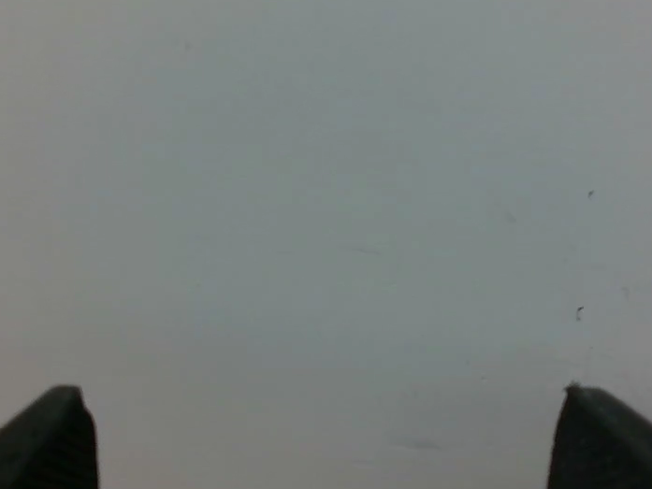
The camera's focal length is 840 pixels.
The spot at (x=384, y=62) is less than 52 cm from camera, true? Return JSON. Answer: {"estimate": true}
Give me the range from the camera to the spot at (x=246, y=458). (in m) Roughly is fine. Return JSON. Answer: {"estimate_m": 0.36}
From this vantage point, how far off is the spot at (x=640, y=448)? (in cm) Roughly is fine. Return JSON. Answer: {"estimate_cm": 10}
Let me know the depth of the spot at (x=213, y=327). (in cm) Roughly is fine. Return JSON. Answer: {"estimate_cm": 33}
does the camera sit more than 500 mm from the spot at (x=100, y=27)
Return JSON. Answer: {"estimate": false}
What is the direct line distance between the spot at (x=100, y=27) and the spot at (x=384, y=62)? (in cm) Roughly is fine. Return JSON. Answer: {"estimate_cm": 9}
